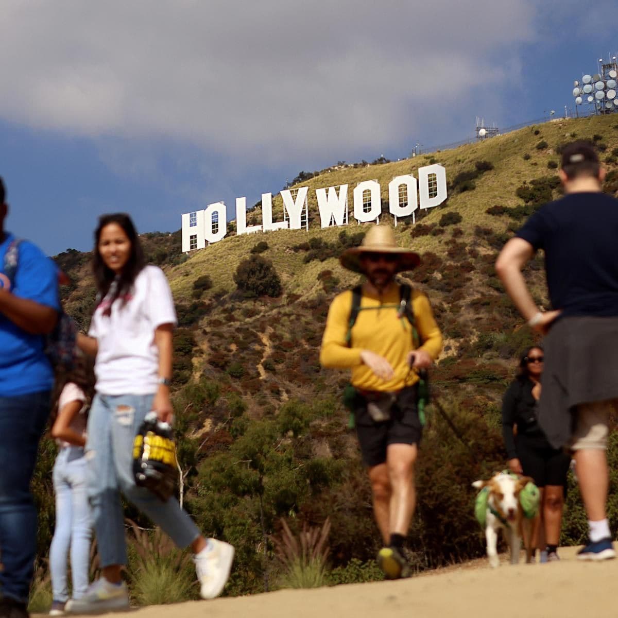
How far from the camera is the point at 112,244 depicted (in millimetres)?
5062

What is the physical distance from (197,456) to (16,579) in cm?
3037

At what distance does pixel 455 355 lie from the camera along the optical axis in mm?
55000

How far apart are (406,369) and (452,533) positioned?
18.6m

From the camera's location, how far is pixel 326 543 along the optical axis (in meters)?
20.3

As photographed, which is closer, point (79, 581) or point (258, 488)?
point (79, 581)

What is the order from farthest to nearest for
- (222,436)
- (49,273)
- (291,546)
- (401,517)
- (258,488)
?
(222,436)
(258,488)
(291,546)
(401,517)
(49,273)

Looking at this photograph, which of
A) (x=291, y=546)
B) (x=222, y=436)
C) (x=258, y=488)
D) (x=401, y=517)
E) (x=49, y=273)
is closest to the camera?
(x=49, y=273)

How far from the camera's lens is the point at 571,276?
16.7ft

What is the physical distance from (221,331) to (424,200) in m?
22.7

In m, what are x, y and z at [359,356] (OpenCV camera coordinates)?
(0.28, 0.27, 5.55)

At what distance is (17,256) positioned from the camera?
450 centimetres

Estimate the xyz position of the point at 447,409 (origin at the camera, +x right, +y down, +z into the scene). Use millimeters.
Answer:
(3307, 2408, 23844)

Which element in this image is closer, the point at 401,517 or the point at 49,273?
the point at 49,273

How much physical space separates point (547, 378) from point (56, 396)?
9.27ft

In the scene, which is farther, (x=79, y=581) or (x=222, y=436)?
(x=222, y=436)

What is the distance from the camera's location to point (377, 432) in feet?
18.9

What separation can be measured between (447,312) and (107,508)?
56.9 m

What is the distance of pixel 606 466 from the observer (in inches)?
201

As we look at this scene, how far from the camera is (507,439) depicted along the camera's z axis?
8414 mm

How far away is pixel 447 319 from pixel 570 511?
3769 cm

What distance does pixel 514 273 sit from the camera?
5.19 meters

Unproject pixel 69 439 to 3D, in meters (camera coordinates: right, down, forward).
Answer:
(-1.41, 0.76, 5.86)
